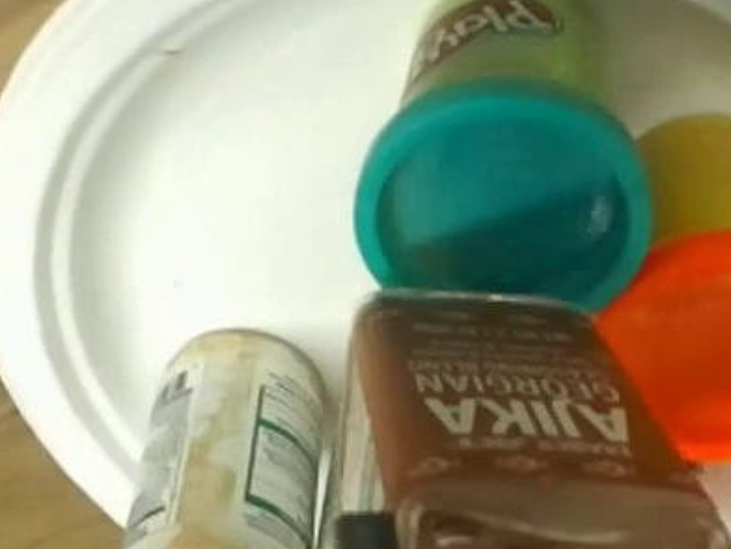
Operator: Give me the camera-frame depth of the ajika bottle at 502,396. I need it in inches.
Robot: 7.5 inches.
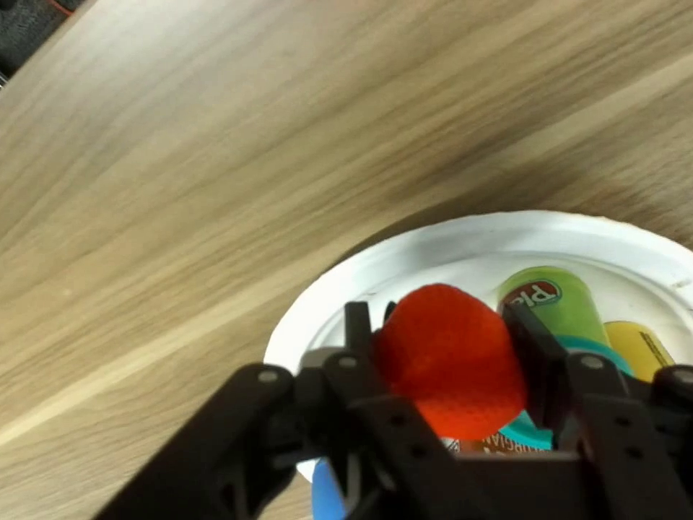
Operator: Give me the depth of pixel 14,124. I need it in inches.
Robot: 8.0 inches.
